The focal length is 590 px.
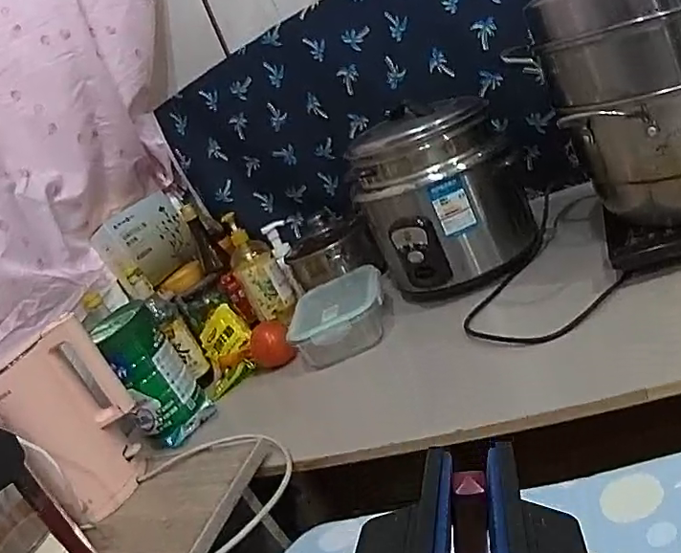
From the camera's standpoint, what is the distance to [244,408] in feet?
2.90

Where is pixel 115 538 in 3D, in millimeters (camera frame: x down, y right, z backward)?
(312, -297, -654)

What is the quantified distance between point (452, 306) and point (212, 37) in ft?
2.75

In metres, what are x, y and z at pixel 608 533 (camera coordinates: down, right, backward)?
(0.202, 0.203, -0.397)

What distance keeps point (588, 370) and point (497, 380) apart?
10.5 cm

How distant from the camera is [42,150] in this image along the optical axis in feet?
3.29

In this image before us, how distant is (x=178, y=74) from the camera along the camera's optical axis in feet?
4.29

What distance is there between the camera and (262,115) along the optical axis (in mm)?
1177

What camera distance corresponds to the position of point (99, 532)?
0.69 meters

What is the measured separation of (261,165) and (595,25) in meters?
0.80

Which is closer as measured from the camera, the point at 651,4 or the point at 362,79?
the point at 651,4

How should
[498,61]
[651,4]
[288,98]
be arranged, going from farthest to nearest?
[288,98] > [498,61] > [651,4]

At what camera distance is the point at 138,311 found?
85.4 cm

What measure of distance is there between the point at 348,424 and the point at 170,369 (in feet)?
1.09

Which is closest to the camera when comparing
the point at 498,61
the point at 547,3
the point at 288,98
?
the point at 547,3

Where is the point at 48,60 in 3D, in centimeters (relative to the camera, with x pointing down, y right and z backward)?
(-40.9, -57.7, -98.5)

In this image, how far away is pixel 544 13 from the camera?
24.97 inches

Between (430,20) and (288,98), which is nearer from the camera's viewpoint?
(430,20)

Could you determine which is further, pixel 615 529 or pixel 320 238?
pixel 320 238

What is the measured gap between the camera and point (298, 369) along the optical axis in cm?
91.3

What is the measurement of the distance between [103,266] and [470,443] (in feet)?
2.75

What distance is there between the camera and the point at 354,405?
730 millimetres

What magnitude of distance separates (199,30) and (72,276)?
613mm
